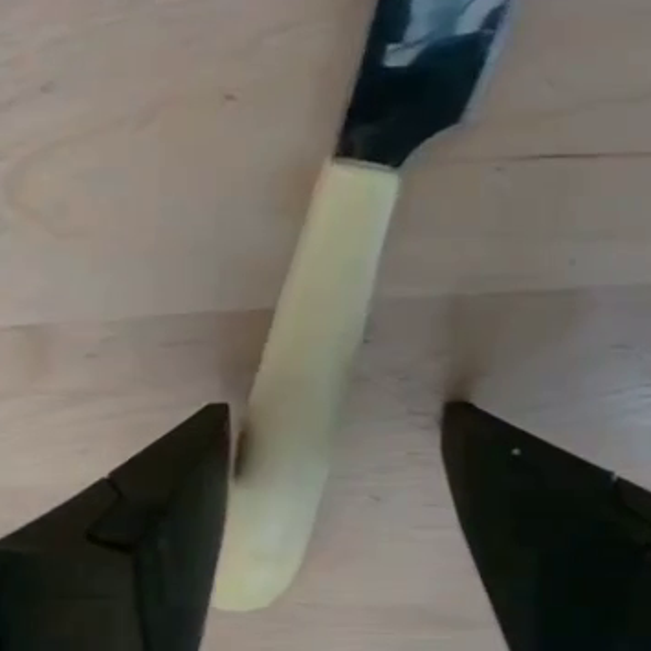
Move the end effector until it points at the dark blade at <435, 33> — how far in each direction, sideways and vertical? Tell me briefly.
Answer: 0.3in right and 2.5in up, roughly.
